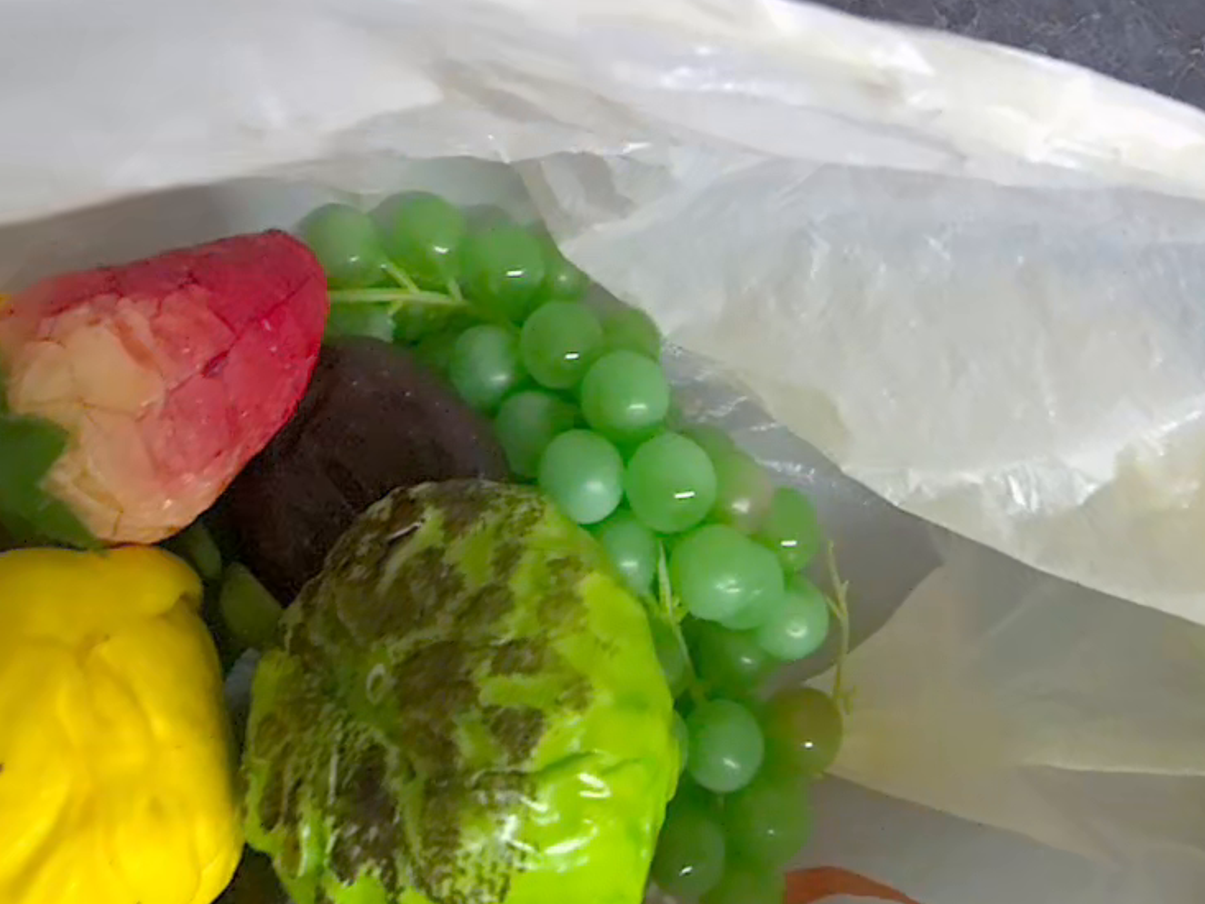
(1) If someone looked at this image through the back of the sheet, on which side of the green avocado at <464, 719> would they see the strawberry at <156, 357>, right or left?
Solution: Right.
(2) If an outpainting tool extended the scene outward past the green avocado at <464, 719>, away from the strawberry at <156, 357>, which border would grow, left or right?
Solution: Right.
